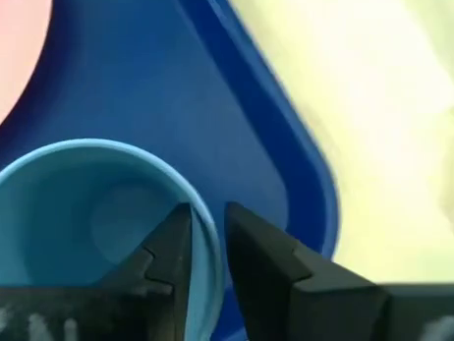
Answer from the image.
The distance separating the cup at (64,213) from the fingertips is 3 in.
